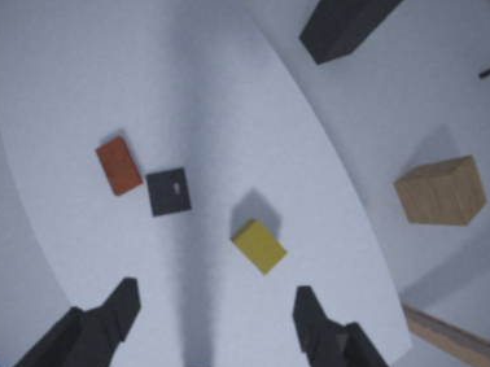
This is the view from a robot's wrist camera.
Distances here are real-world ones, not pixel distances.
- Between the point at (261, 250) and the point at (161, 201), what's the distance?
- 21.2 centimeters
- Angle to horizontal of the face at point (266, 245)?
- 0 degrees
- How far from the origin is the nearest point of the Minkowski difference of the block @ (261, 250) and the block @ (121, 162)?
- 20.2 centimeters
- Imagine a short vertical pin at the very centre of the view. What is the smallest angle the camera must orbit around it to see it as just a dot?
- 10 degrees
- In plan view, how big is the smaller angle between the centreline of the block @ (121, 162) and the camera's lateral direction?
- 63 degrees
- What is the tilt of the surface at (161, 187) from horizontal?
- 0 degrees
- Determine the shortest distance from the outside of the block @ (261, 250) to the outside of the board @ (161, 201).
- 9.2 centimeters
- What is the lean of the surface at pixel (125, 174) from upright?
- 90 degrees
